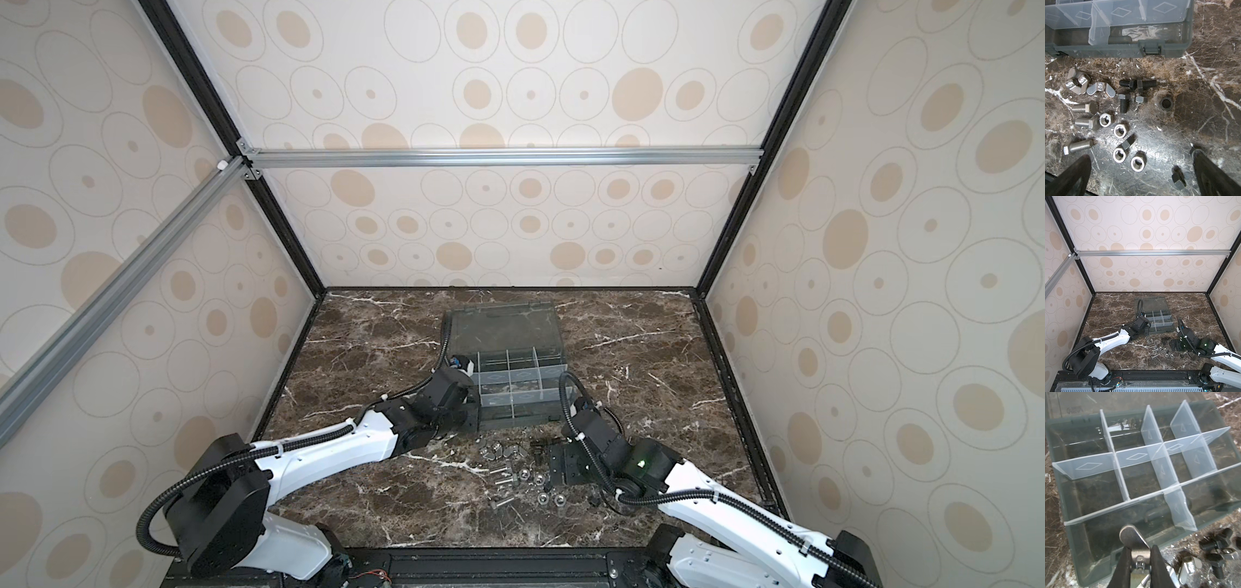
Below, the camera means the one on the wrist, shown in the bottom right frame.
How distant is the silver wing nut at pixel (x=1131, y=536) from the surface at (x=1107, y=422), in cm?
16.7cm

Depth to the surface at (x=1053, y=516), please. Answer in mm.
161mm

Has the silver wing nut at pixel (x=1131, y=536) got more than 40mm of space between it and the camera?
yep

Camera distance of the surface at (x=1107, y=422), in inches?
6.8in

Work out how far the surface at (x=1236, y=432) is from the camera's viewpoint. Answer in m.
0.294m

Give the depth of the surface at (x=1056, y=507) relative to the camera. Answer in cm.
16.4cm

